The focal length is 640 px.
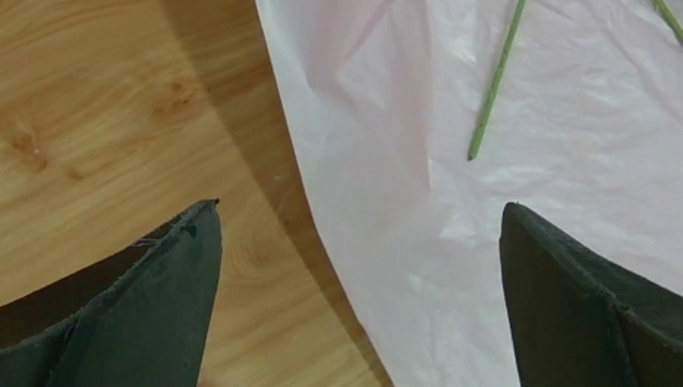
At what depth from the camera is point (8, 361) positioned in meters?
0.063

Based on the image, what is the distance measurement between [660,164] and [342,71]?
22.7 centimetres

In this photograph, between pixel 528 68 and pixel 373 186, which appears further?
pixel 528 68

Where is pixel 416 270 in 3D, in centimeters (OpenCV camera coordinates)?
(4.4, 4.4, 36.7)

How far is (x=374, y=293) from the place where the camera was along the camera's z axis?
35.4 cm

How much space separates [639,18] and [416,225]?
23.1cm

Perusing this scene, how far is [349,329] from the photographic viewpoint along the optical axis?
0.366 meters

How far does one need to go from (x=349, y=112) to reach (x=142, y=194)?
0.130 meters

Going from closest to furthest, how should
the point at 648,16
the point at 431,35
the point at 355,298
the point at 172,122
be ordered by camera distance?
the point at 355,298, the point at 172,122, the point at 431,35, the point at 648,16

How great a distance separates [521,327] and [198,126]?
289 millimetres

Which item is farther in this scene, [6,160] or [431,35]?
[431,35]

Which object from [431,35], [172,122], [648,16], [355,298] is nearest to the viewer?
[355,298]

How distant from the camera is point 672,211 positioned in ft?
1.325

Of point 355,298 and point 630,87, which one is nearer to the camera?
point 355,298

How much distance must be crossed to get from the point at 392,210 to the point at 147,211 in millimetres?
140

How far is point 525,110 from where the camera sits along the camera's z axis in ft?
1.347

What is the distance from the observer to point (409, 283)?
0.363 m

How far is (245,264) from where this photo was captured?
36.7 centimetres

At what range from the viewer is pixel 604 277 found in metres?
0.099

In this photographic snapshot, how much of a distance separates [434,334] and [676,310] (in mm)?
280

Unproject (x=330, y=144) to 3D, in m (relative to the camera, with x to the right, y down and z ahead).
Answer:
(-0.006, -0.027, 0.338)

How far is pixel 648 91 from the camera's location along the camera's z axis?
42.4cm

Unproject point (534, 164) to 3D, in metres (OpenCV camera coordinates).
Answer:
(0.124, -0.019, 0.402)
